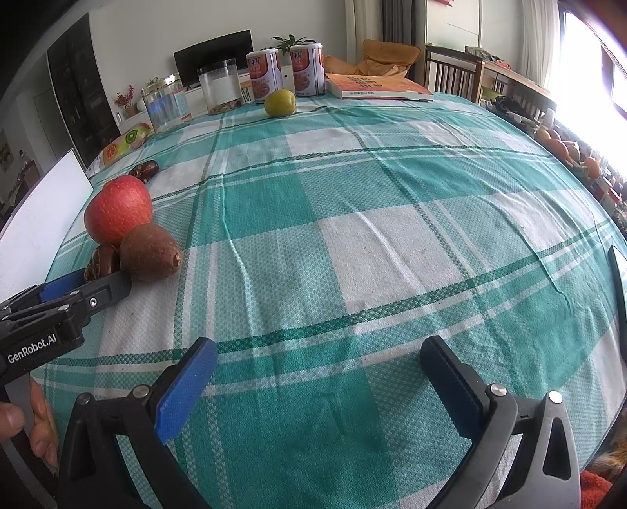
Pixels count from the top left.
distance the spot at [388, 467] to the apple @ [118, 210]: 0.236 metres
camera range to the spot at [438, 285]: 0.128 metres
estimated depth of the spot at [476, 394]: 0.060 metres
